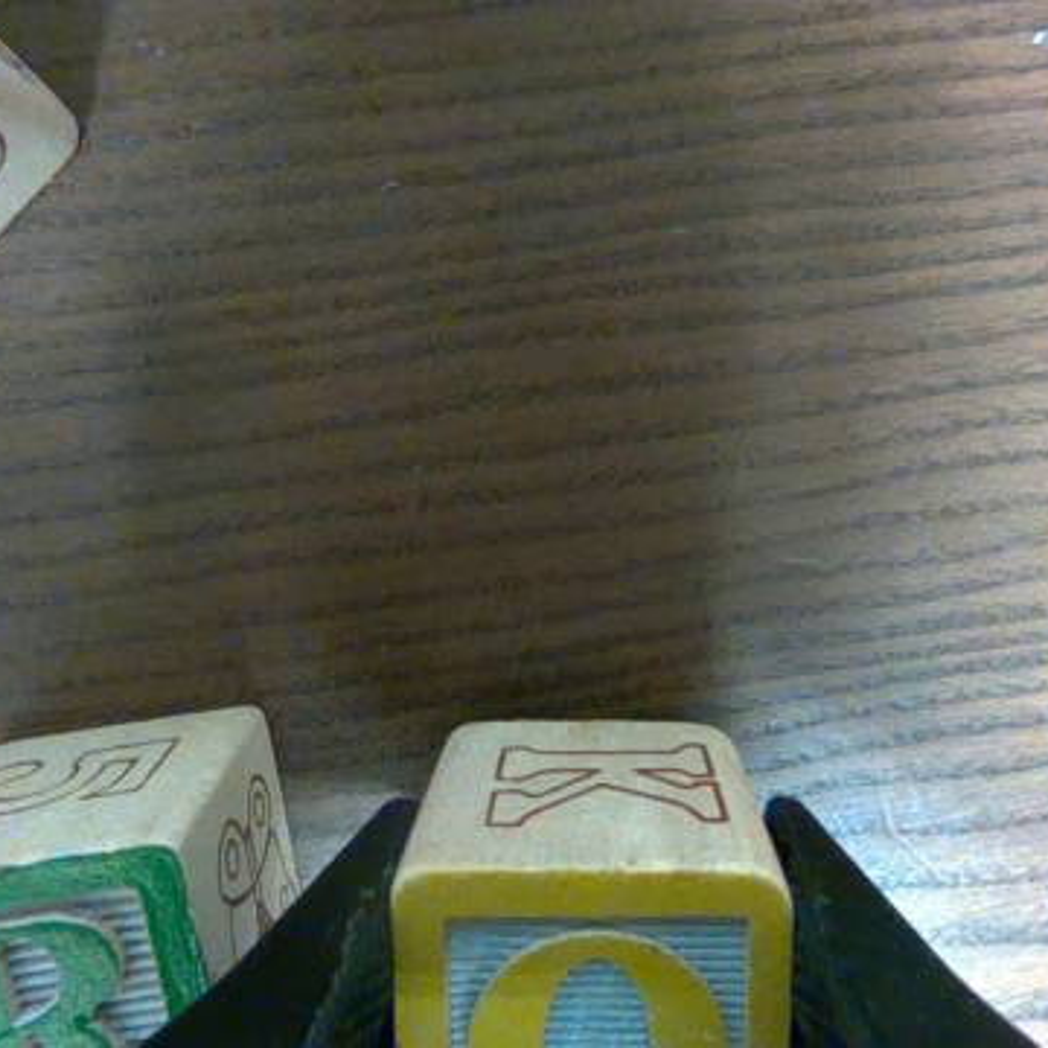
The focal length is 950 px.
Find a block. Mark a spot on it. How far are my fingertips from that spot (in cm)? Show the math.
Where the fingertips would meet: pixel (564, 859), depth ≈ 9.5 cm
Block: pixel (589, 889), depth ≈ 6.9 cm
Forward = object depth - fingertip depth = 6.9 - 9.5 = -2.6 cm
Right of the fingertips ≈ 0.2 cm
Down from the fingertips ≈ -0.7 cm
Straight-line distance = √(forward² + right² + down²) = √((-2.6)² + 0.2² + (-0.7)²) = 2.7 cm
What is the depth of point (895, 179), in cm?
10.0
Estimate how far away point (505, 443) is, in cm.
10.2
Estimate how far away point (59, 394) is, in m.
0.10
